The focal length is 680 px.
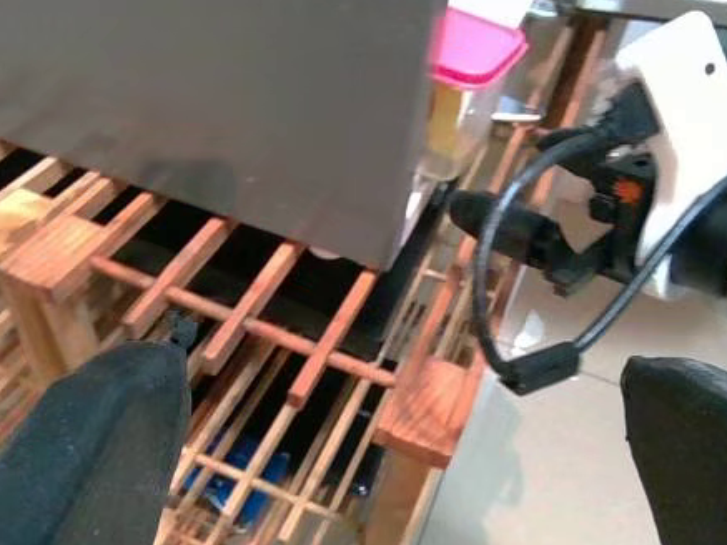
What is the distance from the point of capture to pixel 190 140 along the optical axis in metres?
0.378

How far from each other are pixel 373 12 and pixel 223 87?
0.094 m

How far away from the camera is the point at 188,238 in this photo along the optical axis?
1.432ft

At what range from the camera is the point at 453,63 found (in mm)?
332

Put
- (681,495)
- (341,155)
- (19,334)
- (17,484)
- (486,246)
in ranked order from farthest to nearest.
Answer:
(19,334)
(341,155)
(486,246)
(681,495)
(17,484)

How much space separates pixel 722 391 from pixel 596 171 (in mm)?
210

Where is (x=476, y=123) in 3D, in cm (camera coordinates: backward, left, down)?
(-37.9, -6.2, -8.1)

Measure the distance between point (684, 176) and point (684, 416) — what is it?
205 mm

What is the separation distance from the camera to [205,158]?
0.384 metres

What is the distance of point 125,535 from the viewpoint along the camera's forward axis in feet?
0.239

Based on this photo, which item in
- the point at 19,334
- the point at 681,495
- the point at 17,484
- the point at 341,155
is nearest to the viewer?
the point at 17,484

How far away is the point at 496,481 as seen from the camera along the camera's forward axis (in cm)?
99.3

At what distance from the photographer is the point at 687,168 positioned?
0.266 meters

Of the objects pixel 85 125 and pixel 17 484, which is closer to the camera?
pixel 17 484

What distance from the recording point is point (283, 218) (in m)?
0.392

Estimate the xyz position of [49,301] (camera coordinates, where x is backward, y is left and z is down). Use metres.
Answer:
(-0.366, 0.173, 0.016)

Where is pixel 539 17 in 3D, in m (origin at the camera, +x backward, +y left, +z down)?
(-0.638, -0.162, -0.234)

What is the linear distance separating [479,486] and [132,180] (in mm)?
749

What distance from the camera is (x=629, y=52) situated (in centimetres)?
25.5

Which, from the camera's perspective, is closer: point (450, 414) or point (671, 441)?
point (671, 441)

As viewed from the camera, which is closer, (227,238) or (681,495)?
(681,495)

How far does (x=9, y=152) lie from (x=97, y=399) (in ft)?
1.440
